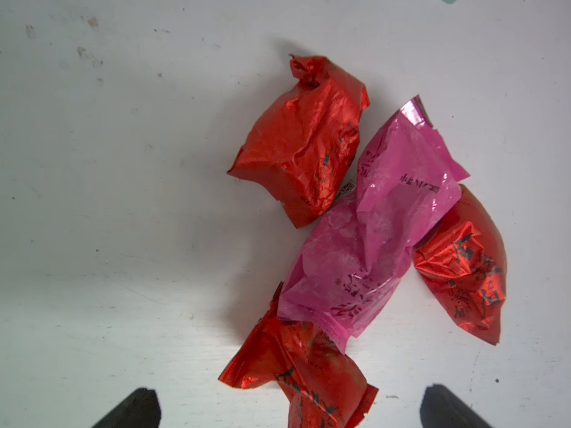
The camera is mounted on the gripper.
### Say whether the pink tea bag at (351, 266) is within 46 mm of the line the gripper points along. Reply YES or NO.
YES

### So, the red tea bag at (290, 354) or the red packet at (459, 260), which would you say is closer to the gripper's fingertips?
the red tea bag

